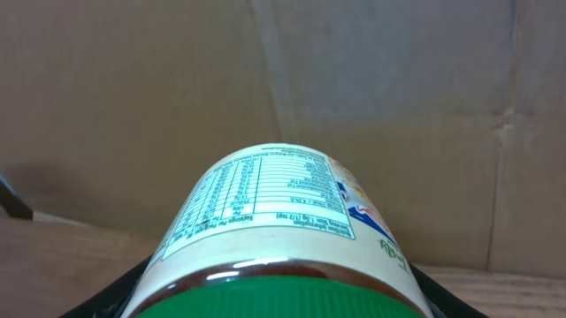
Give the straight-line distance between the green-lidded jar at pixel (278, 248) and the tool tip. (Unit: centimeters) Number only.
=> 4.1
